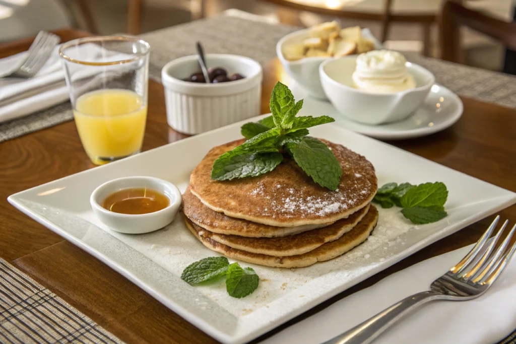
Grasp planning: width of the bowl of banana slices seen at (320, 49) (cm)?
9.1 cm.
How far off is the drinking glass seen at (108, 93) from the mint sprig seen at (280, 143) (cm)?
16.8 cm.
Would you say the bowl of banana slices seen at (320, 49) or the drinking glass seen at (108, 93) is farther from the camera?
The bowl of banana slices.
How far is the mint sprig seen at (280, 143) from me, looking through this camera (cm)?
57.3 cm.
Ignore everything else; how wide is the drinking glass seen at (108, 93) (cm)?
6.2 cm.
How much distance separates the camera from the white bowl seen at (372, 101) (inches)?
27.2 in.
